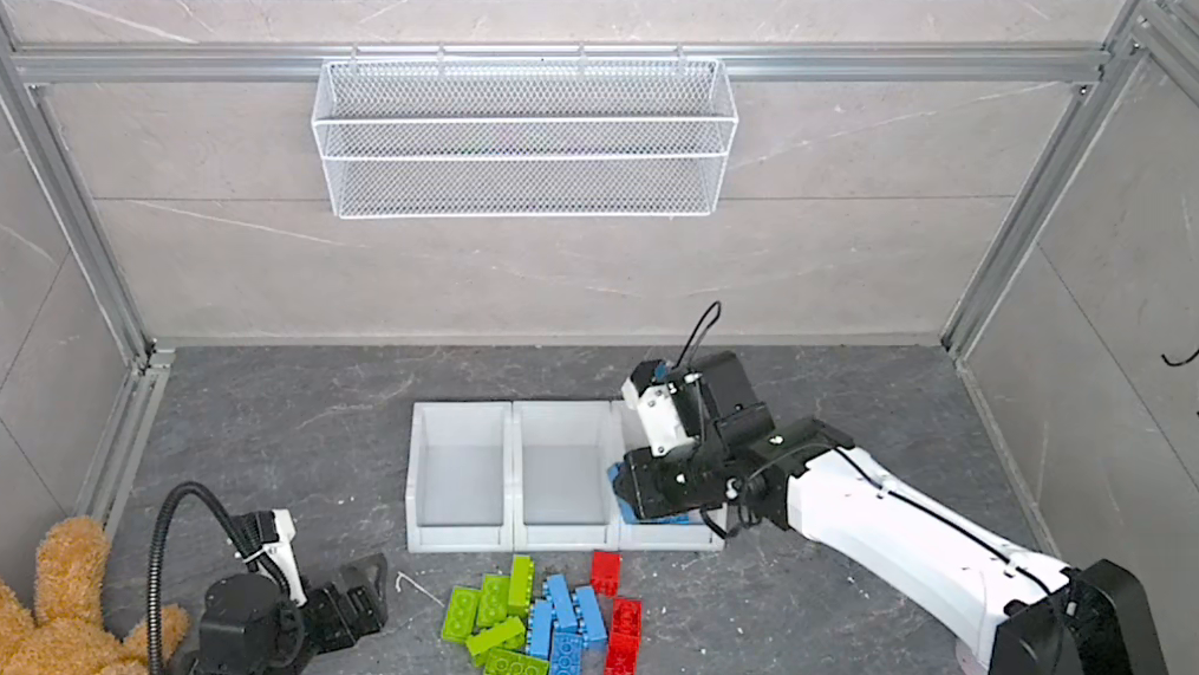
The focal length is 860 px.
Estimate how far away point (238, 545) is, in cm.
74.1
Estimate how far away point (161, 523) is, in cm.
64.2
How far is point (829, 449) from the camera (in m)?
0.639
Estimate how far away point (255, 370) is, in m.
1.208
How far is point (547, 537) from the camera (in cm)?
98.2
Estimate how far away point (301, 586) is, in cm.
77.3
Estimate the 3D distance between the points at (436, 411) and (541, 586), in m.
0.253
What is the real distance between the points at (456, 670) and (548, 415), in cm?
32.6
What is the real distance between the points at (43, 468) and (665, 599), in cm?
75.2
